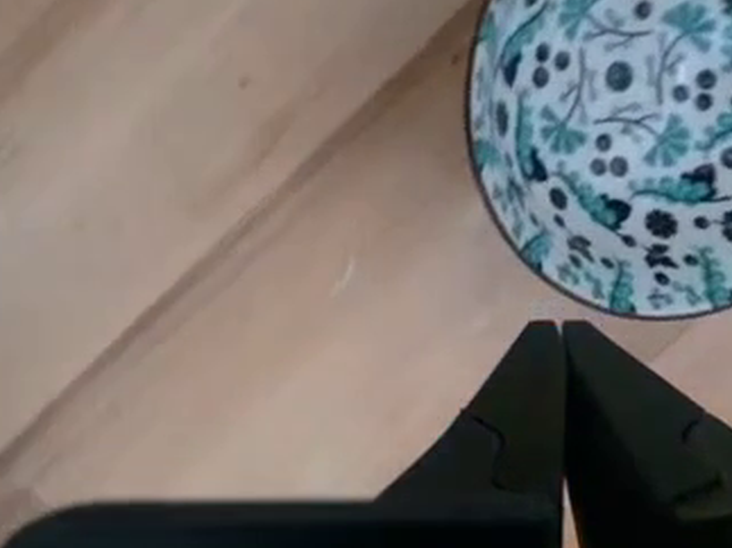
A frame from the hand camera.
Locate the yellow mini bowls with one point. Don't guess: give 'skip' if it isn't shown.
skip
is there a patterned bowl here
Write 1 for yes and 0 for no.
1
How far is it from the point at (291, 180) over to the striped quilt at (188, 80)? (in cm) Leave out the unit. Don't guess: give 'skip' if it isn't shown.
skip
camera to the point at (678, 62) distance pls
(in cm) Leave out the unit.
21.0
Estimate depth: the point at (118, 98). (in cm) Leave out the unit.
21.2
